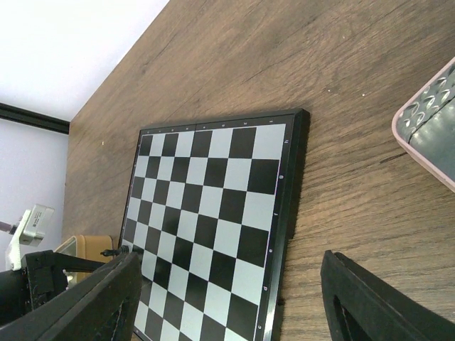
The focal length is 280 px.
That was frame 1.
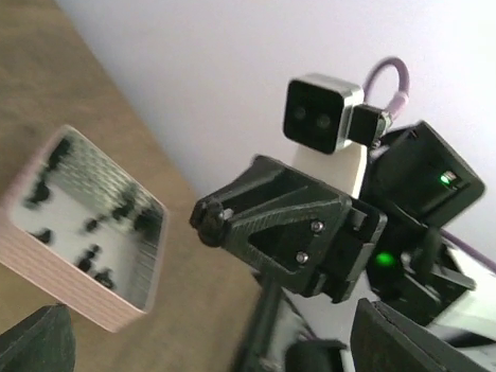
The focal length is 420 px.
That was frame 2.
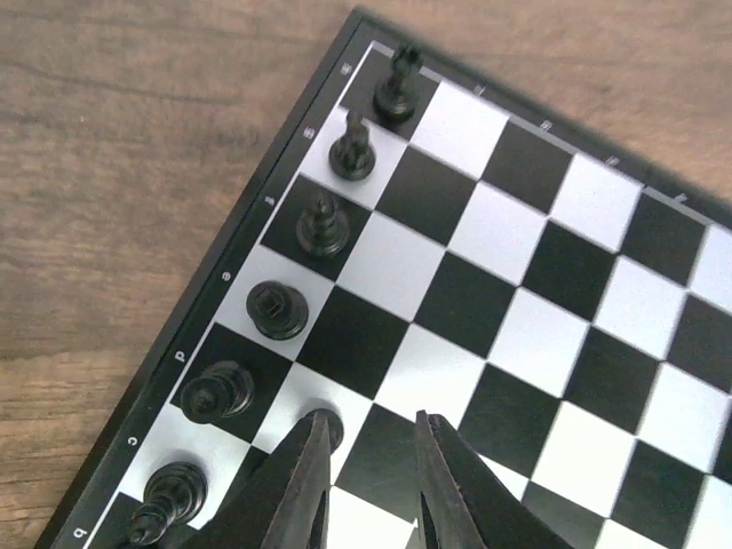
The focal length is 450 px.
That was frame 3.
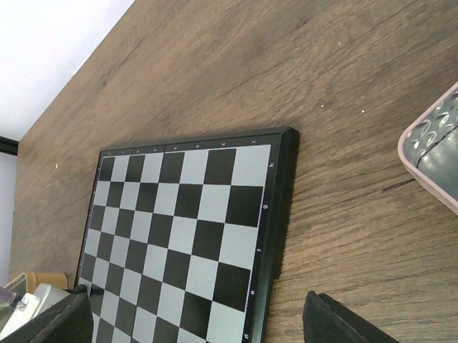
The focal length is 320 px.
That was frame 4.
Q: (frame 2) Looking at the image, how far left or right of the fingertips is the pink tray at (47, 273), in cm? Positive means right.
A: -15.3
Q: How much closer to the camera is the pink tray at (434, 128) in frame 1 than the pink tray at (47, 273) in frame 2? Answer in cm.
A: 20.4
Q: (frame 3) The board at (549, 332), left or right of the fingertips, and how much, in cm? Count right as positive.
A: 6.8
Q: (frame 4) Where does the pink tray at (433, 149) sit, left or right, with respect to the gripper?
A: right
